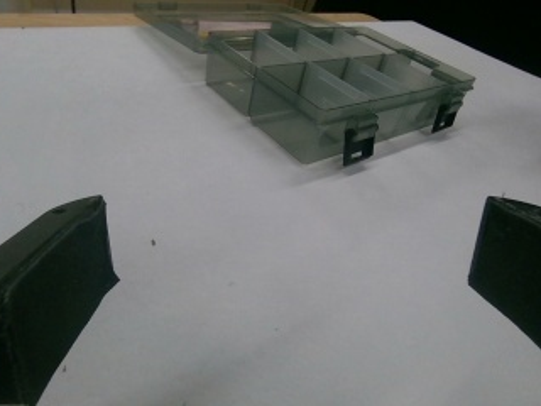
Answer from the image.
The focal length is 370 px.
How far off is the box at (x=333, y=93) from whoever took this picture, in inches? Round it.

That's 10 in.

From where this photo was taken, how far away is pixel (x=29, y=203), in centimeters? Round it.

Its depth is about 17 cm.

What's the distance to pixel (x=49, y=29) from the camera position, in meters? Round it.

Roughly 0.32 m from the viewpoint.

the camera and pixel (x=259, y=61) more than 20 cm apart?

Yes.

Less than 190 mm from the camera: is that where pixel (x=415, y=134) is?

No.

